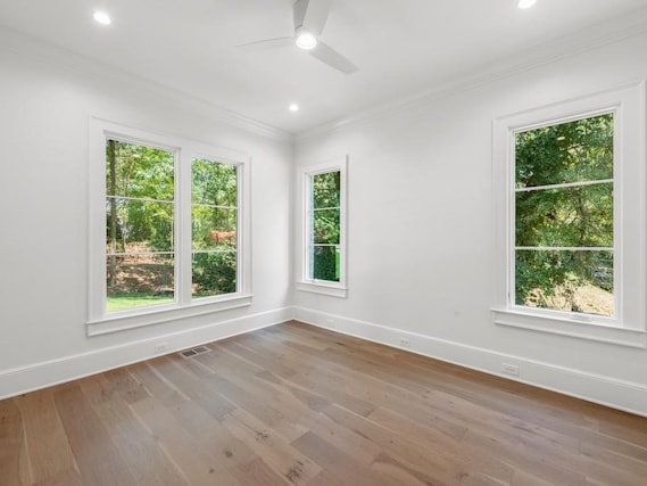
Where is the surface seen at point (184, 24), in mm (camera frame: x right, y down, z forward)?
(-1110, -1744, 2389)

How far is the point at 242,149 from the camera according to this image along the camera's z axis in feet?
13.8

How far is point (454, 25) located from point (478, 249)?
1.99m

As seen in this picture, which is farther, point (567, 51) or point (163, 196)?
point (163, 196)

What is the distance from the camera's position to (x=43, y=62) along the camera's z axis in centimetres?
262

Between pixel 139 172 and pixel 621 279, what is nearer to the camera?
pixel 621 279

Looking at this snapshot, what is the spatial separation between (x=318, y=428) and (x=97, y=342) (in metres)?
2.36

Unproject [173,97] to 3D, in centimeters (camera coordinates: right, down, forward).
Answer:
(-173, -167, 343)

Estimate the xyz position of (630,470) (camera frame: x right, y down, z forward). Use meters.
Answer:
(1.75, 1.30, 1.75)

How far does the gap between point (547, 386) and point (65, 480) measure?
11.5 ft

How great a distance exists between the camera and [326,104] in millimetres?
3818

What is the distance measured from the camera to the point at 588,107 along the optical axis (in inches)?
99.5

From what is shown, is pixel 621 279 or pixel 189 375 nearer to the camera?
pixel 621 279

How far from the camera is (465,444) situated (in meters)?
1.95

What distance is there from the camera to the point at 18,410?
2.25 metres

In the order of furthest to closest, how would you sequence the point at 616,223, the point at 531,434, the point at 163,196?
the point at 163,196
the point at 616,223
the point at 531,434

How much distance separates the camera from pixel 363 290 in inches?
158

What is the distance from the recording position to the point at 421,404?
2414 millimetres

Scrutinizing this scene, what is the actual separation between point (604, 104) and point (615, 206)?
83 centimetres

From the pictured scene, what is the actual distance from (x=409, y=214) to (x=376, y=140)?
1.08 m

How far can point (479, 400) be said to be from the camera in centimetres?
249

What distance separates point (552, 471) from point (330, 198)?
363 centimetres

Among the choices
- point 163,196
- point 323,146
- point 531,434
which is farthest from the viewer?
point 323,146
